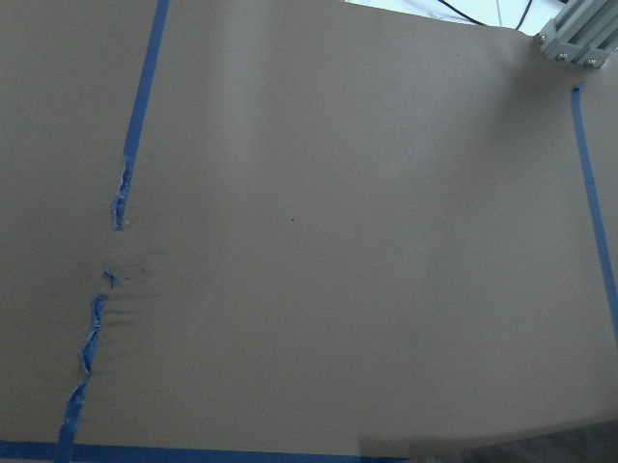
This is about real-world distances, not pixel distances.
- Please give distance of the point at <547, 86> from the point at <419, 228>.
- About 0.217 metres apart.
- Range to the point at <419, 228>?
- Approximately 0.362 metres.
- The point at <12, 335> vs the point at <148, 30>: is the first one farther from the camera?
- No.
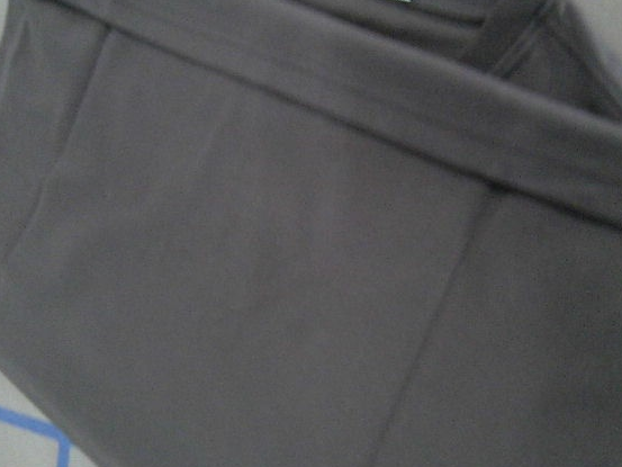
- Please give distance of the point at <210, 8> from the point at <363, 86>.
- About 0.106 metres apart.
- Range to the point at <18, 431>?
- Approximately 0.404 metres.
- The point at <26, 428> vs the point at <179, 240>: is the first one farther from the camera?
- Yes.
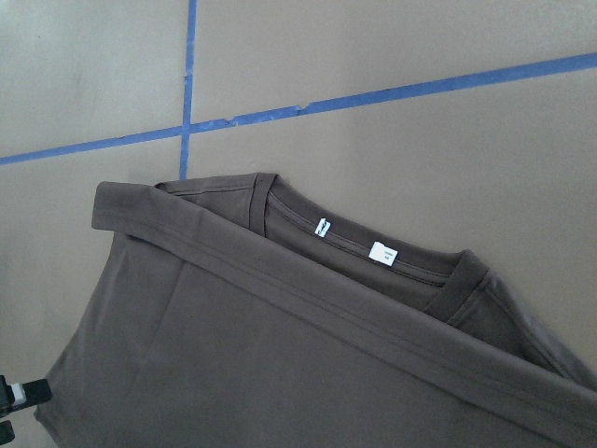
- Please give distance of the point at <409, 351> from the point at <464, 358>.
- About 0.036 metres apart.
- Range to the point at <197, 195>?
- Approximately 0.412 metres.
- The point at <118, 263> vs the point at <409, 351>: is the first one farther from the camera?
- Yes.
